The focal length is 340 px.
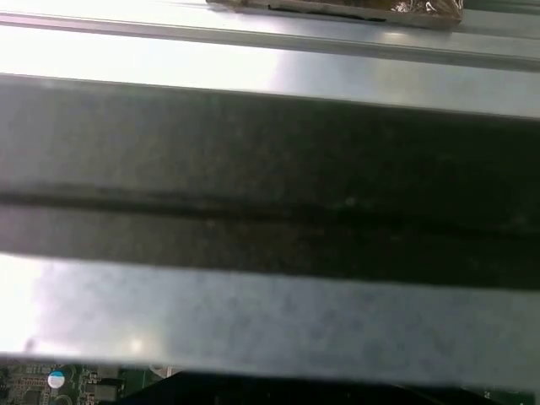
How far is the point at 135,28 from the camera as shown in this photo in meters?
0.207

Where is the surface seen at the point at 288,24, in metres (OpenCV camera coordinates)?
(0.013, -0.115, 0.210)

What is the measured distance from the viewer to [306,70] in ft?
0.688

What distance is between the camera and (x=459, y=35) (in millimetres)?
214

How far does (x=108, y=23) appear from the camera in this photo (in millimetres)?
206

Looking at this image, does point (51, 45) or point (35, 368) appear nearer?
point (35, 368)

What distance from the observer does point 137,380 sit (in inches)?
6.36

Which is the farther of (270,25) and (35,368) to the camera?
(270,25)

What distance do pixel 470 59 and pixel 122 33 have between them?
0.222 m

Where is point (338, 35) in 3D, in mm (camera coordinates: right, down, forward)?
(45, -108, 210)

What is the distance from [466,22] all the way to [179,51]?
0.186 meters

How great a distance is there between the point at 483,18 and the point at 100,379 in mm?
308

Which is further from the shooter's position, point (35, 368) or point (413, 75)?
point (413, 75)

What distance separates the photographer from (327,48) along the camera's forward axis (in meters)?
0.210

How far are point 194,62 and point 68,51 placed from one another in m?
0.077

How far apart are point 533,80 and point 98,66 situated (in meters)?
0.277

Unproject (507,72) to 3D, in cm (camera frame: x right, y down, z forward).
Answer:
(15.6, -8.8, 21.6)

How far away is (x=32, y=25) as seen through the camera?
204 millimetres

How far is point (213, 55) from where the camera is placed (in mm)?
208

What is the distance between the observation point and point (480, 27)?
21.6 cm
